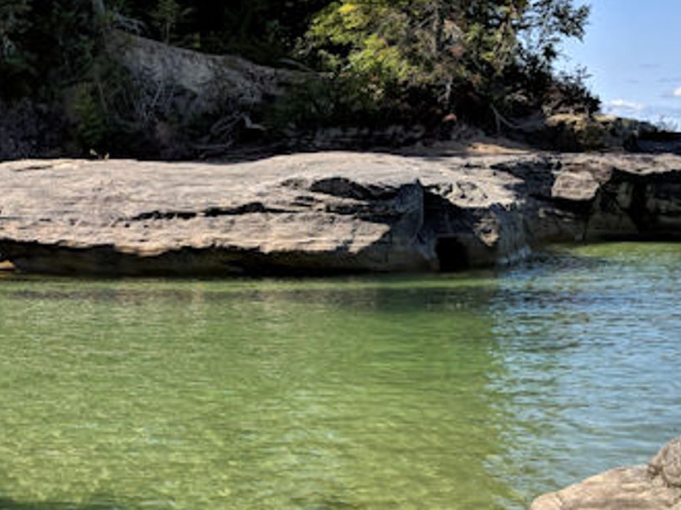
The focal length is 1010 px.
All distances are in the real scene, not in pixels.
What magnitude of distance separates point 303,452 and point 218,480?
0.84 meters

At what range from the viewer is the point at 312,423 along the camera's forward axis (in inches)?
305

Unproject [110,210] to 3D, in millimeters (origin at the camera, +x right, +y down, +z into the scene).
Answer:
(-3657, -714, 15801)

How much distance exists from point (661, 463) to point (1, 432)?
457cm

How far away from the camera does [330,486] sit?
6301 mm

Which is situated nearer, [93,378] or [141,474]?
[141,474]

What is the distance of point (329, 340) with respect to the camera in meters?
11.1

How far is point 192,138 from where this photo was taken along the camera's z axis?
2484 cm

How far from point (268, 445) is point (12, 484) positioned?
1.85 meters

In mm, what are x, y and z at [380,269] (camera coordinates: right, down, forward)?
(587, 236, 16490)

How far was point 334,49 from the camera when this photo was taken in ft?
104

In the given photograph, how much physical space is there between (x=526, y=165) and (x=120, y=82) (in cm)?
979

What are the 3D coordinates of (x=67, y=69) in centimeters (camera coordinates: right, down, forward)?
(-679, -464, 2459)

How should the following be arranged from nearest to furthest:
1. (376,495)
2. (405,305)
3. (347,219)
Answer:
(376,495), (405,305), (347,219)

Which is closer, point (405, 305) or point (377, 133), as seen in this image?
point (405, 305)

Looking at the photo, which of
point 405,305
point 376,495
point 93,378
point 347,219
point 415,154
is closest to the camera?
point 376,495

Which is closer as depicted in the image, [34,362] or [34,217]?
[34,362]

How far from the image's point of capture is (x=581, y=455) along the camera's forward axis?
719 cm

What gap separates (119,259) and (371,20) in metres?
15.0

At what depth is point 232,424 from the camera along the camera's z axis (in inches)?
302

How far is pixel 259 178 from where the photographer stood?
16.5m

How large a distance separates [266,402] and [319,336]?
9.97ft

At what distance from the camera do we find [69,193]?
16.1m
